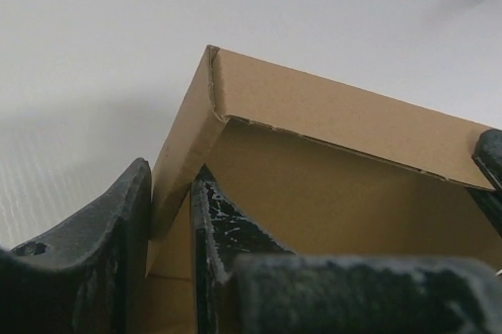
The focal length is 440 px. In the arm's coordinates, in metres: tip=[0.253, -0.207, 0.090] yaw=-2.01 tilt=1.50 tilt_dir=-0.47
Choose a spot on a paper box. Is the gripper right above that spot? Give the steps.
Paper box: pixel (328, 107)
Where the gripper would land: (170, 171)
Offset right in the image ≈ 0.030 m
Offset up in the image ≈ 0.003 m
Image right, in the arm's axes = (cos(yaw), sin(yaw)) = (cos(-2.01), sin(-2.01)) = (-0.425, -0.905)
Image up, in the arm's axes = (-sin(yaw), cos(yaw)) = (0.905, -0.425)
Move = offset right × image right + offset up × image up = 0.030 × (-0.425, -0.905) + 0.003 × (0.905, -0.425) = (-0.010, -0.028) m
New position = tip + move = (0.253, -0.207) + (-0.010, -0.028) = (0.243, -0.235) m
Length of the move = √((-0.010)² + (-0.028)²) = 0.030 m
Lined up (within 0.02 m)? 0.030 ≥ 0.02, so no
